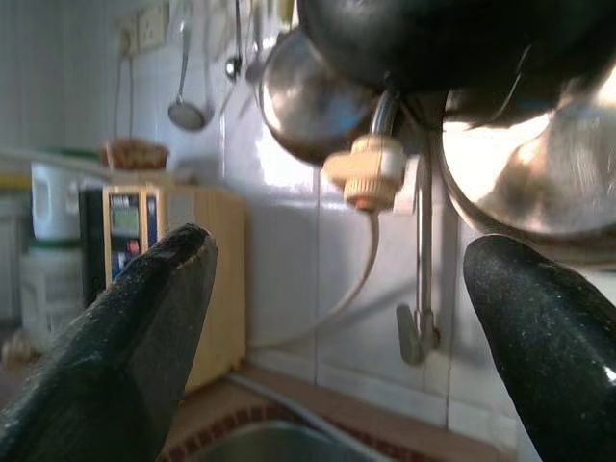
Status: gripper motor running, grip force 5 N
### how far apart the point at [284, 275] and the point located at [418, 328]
233 millimetres

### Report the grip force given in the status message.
The grip force is 5 N.

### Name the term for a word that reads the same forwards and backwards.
A palindrome

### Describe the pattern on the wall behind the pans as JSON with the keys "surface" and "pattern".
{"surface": "wall", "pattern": "rectangular tiles with grout lines"}

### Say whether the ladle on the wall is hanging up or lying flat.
Hanging up

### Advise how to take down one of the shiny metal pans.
Grip it firmly by the rim or handle and lift it away slowly so it doesn't knock the other pans.

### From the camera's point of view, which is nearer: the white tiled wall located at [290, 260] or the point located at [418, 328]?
The point located at [418, 328]

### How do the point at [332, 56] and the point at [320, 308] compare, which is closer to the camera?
The point at [332, 56]

